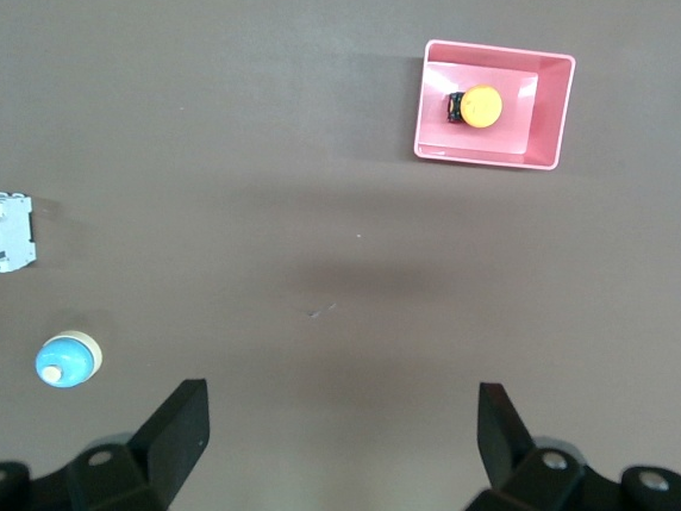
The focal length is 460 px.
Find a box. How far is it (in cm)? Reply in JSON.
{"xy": [554, 105], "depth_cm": 46.4}
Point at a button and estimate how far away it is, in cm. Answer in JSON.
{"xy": [481, 105], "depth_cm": 41.9}
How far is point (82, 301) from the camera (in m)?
0.541
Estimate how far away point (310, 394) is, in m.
0.581
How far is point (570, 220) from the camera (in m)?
0.544
